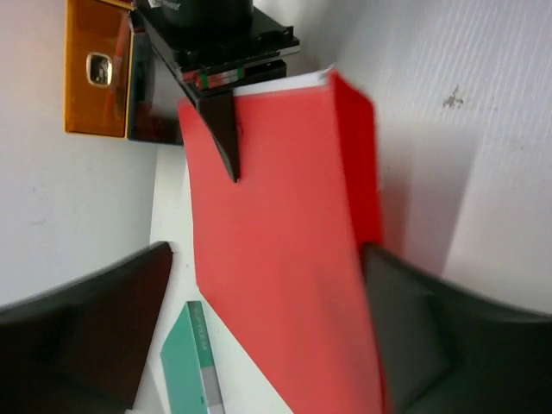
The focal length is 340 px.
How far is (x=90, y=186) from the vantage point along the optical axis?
26.45 inches

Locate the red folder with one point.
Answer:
(285, 259)

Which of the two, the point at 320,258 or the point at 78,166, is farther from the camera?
the point at 78,166

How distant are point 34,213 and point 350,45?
2.216 feet

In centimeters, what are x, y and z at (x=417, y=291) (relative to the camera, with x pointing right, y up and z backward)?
(3.6, -2.1, -8.7)

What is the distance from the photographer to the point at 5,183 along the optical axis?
604 millimetres

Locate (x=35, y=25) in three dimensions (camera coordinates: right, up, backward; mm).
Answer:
(-407, 312, -559)

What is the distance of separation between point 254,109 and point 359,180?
8.6 centimetres

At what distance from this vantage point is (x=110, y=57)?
0.411 m

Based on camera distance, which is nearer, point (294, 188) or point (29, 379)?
point (29, 379)

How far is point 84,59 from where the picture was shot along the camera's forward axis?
39.7cm

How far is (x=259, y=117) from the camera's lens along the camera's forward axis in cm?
19.6

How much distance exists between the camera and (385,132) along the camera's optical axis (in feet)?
0.637

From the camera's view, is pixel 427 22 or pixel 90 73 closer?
pixel 427 22

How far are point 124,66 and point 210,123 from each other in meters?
0.284

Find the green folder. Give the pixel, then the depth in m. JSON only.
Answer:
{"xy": [185, 362], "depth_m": 0.430}

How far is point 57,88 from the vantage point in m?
0.599

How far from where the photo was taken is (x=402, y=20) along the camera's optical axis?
185 mm

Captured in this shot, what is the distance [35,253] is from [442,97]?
0.762 m
